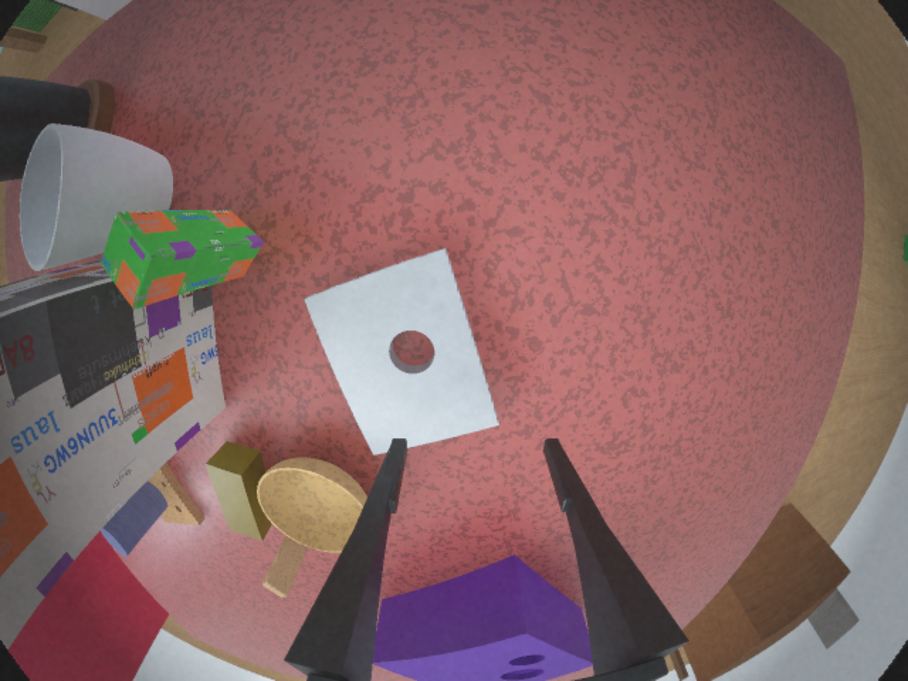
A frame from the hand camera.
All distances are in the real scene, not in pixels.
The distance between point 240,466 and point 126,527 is 15 centimetres.
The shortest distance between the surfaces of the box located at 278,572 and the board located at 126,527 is 10 centimetres.
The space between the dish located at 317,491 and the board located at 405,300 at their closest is 2 centimetres.
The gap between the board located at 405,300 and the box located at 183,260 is 4 centimetres.
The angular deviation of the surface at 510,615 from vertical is 0°.
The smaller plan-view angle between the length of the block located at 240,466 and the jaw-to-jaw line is 84°.
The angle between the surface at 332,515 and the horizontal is 2°.
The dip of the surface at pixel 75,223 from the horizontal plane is 89°.
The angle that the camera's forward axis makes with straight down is 18°.
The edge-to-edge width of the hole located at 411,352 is 2 centimetres.
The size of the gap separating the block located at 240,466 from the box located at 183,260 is 11 centimetres.
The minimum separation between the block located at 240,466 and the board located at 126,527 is 7 centimetres.
